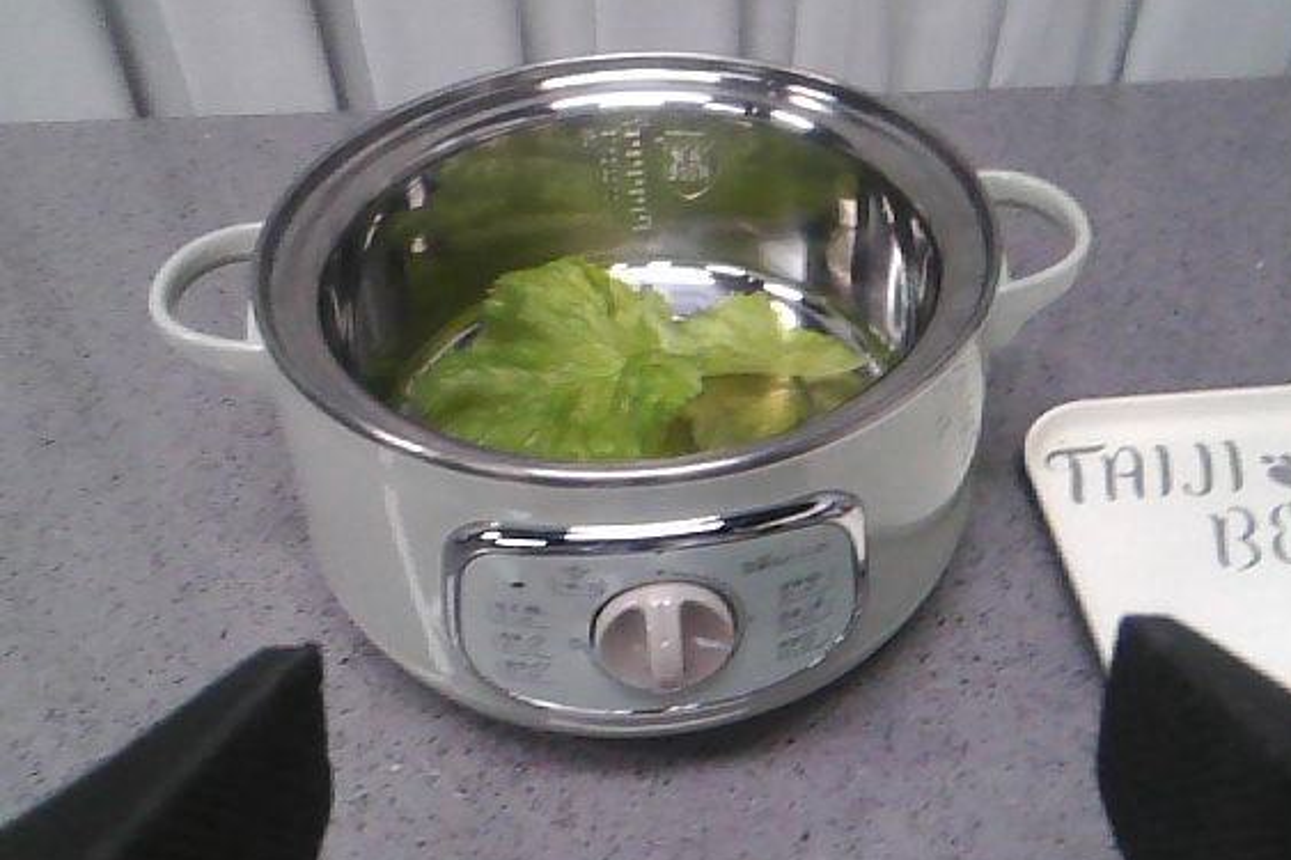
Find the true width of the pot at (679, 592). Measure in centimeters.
Maybe 25.0 cm.
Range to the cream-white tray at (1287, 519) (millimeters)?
Around 441 mm.
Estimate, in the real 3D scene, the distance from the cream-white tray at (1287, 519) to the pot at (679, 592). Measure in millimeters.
About 273 mm, straight-line.
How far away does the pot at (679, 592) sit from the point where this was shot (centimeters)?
Somewhere near 29.8 cm.
